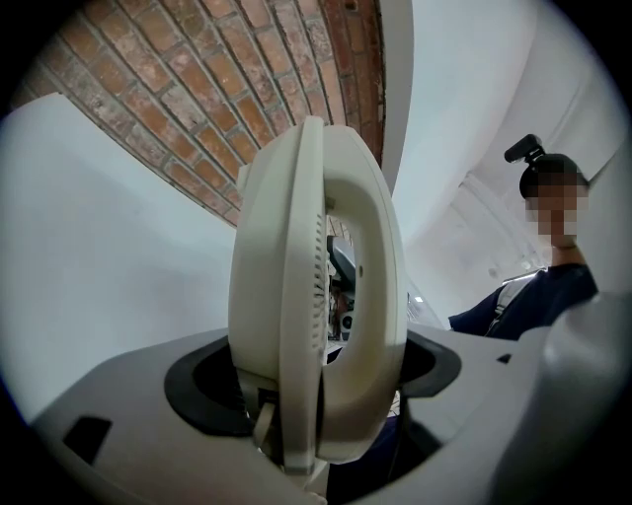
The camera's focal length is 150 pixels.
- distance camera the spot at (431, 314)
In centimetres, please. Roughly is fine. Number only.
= 256
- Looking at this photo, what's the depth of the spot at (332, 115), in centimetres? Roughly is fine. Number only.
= 36
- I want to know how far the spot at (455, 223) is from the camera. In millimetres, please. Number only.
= 1976
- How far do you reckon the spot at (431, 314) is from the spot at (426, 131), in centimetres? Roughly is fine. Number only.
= 344
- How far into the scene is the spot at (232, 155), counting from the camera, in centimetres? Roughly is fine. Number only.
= 33
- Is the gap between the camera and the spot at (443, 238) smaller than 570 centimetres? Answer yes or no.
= Yes.
